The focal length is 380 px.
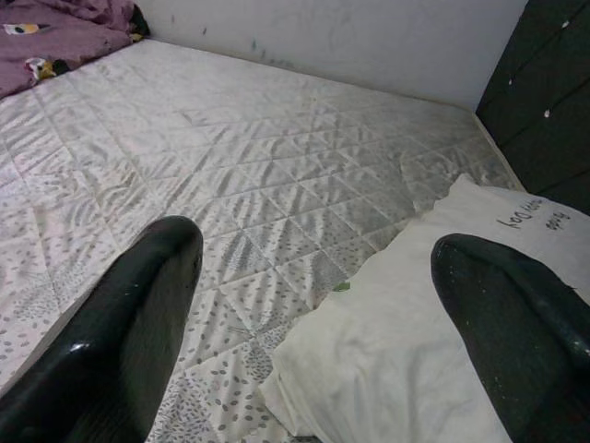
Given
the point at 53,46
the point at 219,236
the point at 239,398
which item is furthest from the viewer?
the point at 53,46

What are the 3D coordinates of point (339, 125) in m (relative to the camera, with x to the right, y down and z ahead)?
(0.124, -0.276, 1.088)

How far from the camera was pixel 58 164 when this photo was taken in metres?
0.723

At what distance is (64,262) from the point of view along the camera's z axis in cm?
54.4

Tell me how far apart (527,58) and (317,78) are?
0.668 metres

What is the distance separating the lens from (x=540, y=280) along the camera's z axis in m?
0.071

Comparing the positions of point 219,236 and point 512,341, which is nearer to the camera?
point 512,341

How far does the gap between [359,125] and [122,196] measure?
706 mm

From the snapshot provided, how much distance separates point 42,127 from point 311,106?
71.1 cm

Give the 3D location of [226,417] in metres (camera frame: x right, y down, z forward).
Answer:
(-0.080, 0.222, 0.418)

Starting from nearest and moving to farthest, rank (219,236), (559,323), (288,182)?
(559,323), (219,236), (288,182)

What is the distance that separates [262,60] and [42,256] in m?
1.116

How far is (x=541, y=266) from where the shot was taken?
7.6 centimetres

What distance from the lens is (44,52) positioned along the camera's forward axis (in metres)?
1.066

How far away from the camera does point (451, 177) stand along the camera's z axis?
0.961 meters

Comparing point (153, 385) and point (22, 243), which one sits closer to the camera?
point (153, 385)

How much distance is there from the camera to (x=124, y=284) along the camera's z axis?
0.066 m

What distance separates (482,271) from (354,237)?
2.057 feet

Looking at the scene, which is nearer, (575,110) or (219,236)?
(219,236)

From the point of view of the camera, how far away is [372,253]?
0.682m

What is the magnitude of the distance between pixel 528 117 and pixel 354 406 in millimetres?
993

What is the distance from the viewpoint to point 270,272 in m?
0.597

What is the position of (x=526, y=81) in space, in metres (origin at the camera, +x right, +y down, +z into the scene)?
(0.661, -0.399, 1.064)
